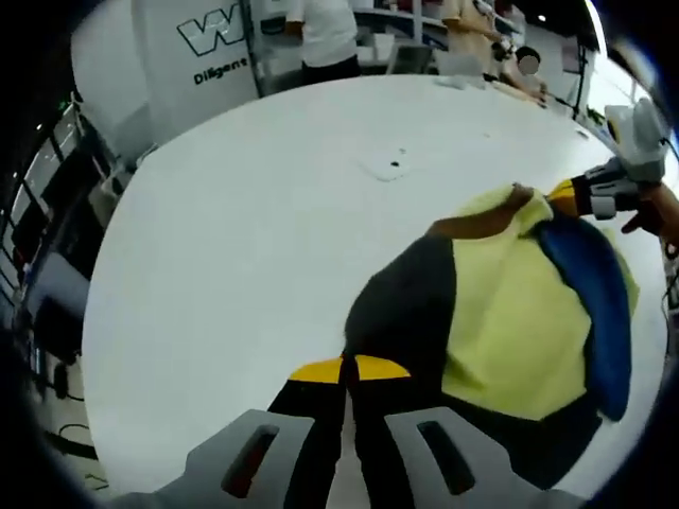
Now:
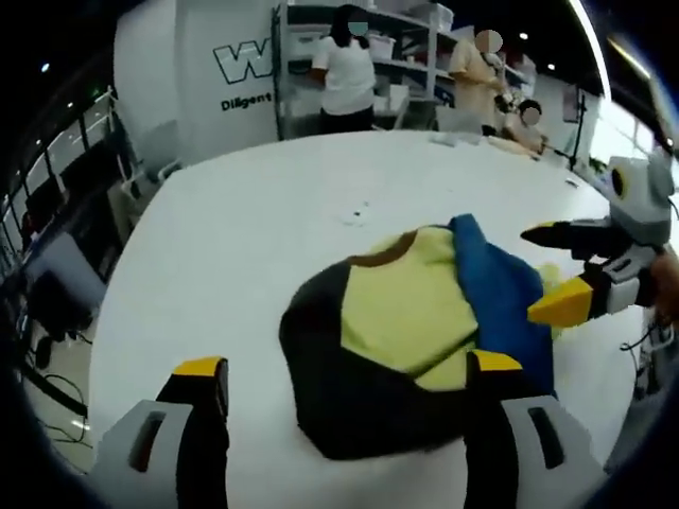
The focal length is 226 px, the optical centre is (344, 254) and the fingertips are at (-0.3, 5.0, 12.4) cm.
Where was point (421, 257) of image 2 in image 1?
[519, 227]
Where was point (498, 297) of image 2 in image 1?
[598, 281]
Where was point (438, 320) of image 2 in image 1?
[552, 314]
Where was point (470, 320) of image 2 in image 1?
[583, 314]
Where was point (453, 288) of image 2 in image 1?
[550, 269]
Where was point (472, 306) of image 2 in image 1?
[578, 294]
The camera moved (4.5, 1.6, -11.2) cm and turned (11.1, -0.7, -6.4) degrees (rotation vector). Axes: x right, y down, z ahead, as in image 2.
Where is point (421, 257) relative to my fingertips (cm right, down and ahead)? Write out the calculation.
In image 1: (519, 227)
Lens distortion: too large to triangulate
Depth by eye ≈ 26.7 cm
Right of the camera ≈ 9.5 cm
Down from the camera ≈ 0.4 cm
Offset = (right, down, depth) - fingertips = (9.5, 0.4, 26.7) - (-0.3, 5.0, 12.4) = (9.8, -4.6, 14.3) cm
If I closed now, would that point be between the fingertips? no
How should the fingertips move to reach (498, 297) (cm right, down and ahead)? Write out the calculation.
In image 1: (598, 281)
Lens distortion: too large to triangulate
Depth by eye ≈ 19.8 cm
Right of the camera ≈ 16.5 cm
Down from the camera ≈ 4.6 cm
Offset = (right, down, depth) - fingertips = (16.5, 4.6, 19.8) - (-0.3, 5.0, 12.4) = (16.8, -0.4, 7.4) cm
If I closed now, would that point be between the fingertips? no
